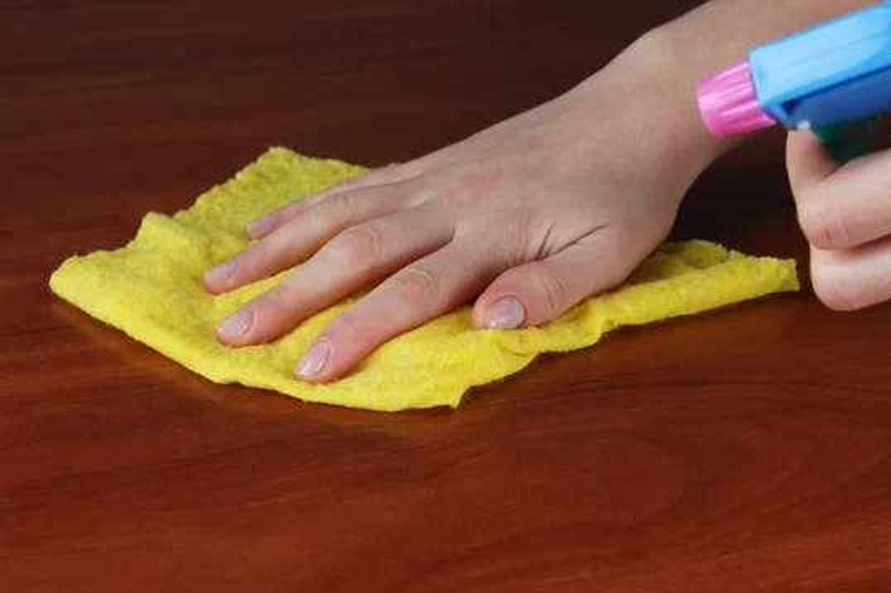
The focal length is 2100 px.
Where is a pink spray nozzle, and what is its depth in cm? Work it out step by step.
Position in the image: (732, 103)
Edges: (717, 75), (747, 131)
Apparent span = √((747 − 717)² + (131 − 75)²) = 64 px
Physical span ≈ 1.9 cm
Depth = focal length × physical span ÷ apparent span = 2100 × 1.9 ÷ 64 = 62.3 cm
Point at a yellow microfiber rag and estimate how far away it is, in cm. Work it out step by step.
Position in the image: (396, 366)
Edges: (52, 287), (794, 287)
Apparent span = 794 − 52 = 742 px
Physical span ≈ 30.6 cm
Depth = focal length × physical span ÷ apparent span = 2100 × 30.6 ÷ 742 = 86.6 cm
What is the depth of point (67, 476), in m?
0.761
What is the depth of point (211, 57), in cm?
117.8
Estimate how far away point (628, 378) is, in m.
0.821
